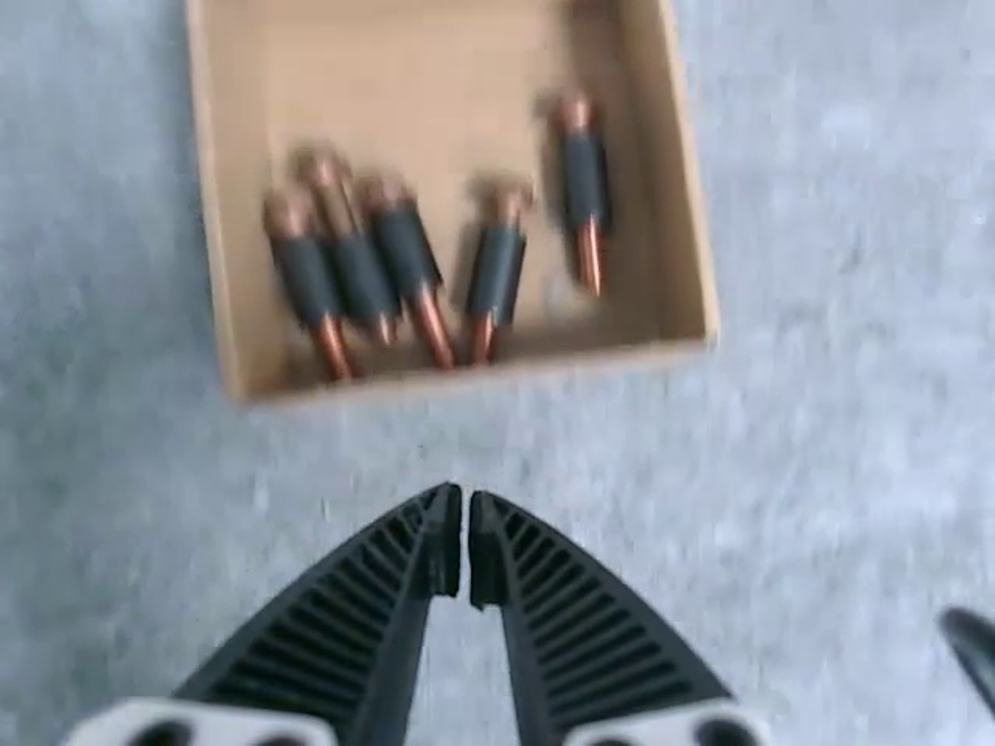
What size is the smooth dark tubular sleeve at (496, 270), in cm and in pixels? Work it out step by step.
Physical size: about 3.1 cm
Opposite edges: (489, 312), (505, 225)
Size in the image = sqrt((505 - 489)^2 + (312 - 225)^2) = 88 px
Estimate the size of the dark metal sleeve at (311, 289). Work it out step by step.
Physical size: about 3.0 cm
Opposite edges: (294, 239), (321, 318)
Size in the image = sqrt((321 - 294)^2 + (318 - 239)^2) = 83 px
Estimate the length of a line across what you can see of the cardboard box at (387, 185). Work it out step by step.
Physical size: about 14.9 cm
Opposite edges: (204, 204), (693, 155)
Size in the image = sqrt((693 - 204)^2 + (204 - 155)^2) = 491 px
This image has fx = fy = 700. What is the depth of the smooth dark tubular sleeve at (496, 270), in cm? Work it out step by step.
Depth = focal length * physical size / size in the image = 700 * 3.1 / 88 = 24.7 cm
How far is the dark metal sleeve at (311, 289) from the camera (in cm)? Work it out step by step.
Depth = focal length * physical size / size in the image = 700 * 3.0 / 83 = 25.3 cm
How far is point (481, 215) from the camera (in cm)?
26.3
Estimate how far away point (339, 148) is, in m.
0.267
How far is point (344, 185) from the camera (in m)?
0.258
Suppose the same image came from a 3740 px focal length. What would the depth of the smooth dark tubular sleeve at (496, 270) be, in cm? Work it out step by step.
Depth = focal length * physical size / size in the image = 3740 * 3.1 / 88 = 131.8 cm
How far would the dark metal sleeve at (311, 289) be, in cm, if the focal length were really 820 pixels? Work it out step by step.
Depth = focal length * physical size / size in the image = 820 * 3.0 / 83 = 29.6 cm
